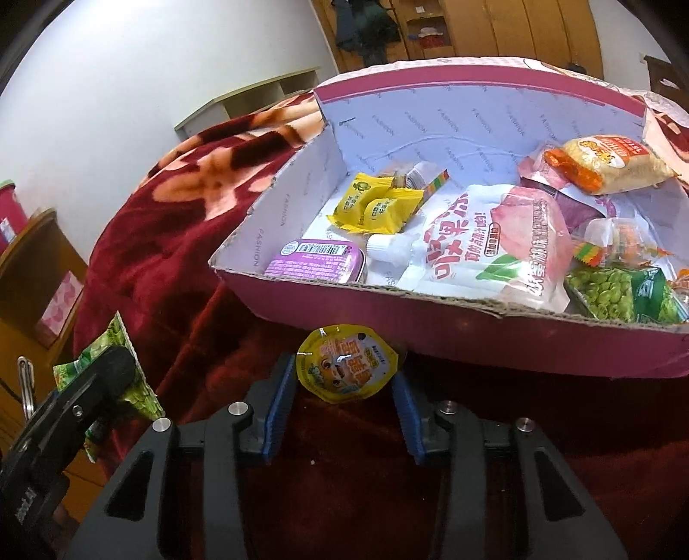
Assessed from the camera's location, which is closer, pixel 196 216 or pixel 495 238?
pixel 495 238

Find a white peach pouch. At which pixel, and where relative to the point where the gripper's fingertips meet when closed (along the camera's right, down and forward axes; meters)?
(486, 246), offset (0.054, -0.054, -0.037)

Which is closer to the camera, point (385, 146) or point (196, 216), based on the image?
point (385, 146)

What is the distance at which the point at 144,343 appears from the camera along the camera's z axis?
160 millimetres

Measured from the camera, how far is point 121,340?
9.3 cm

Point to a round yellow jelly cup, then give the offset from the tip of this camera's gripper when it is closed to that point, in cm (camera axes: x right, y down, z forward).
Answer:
(344, 363), offset (-0.1, -0.6, -2.3)

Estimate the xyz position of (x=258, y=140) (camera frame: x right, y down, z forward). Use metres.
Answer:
(-0.122, -0.211, 0.317)

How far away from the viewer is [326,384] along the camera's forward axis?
10.9 centimetres

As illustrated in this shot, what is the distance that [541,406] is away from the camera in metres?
0.078

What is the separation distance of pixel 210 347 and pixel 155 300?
85 millimetres

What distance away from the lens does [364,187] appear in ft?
0.545

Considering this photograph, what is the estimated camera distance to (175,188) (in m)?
0.263

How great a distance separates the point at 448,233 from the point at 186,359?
16.3 centimetres

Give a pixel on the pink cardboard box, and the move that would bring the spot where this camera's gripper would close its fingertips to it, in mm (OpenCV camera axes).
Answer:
(430, 335), offset (28, -21, -43)

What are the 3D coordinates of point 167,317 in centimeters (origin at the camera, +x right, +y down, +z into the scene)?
(-13.7, 2.1, 17.1)

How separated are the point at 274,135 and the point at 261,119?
7.1cm

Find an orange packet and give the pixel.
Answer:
[606,163]

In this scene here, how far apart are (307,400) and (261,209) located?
0.366 feet

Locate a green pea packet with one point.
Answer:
[619, 293]

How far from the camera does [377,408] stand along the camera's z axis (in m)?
0.106

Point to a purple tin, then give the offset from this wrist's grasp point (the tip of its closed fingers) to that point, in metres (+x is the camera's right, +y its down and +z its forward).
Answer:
(315, 259), offset (-0.017, -0.053, 0.014)

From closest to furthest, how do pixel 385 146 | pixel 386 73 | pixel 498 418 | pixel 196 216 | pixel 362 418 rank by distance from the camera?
1. pixel 498 418
2. pixel 362 418
3. pixel 386 73
4. pixel 385 146
5. pixel 196 216

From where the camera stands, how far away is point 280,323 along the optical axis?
5.57 inches
